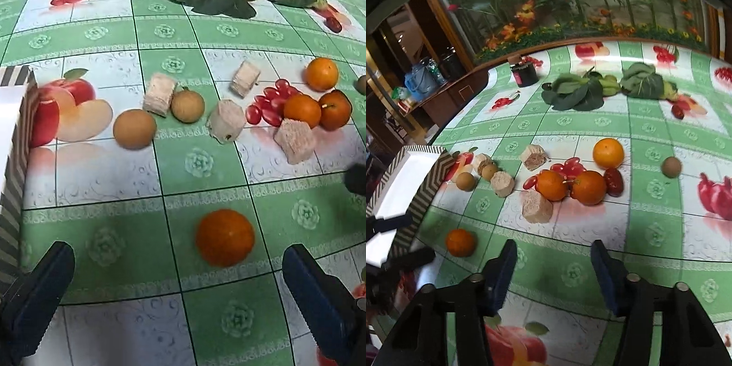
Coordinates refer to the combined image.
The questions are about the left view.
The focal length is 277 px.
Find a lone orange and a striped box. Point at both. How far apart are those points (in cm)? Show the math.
Lone orange: pixel (225, 237), depth ≈ 14.1 cm
Striped box: pixel (15, 169), depth ≈ 14.4 cm
Gap across the image ≈ 12.6 cm
Depth gap = 14.4 - 14.1 = 0.3 cm
Distance = √(gap across the image² + depth gap²) = √(12.6² + 0.3²) = 12.6 cm
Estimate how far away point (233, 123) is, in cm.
18.4
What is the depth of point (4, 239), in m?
0.121
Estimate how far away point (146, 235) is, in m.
0.162
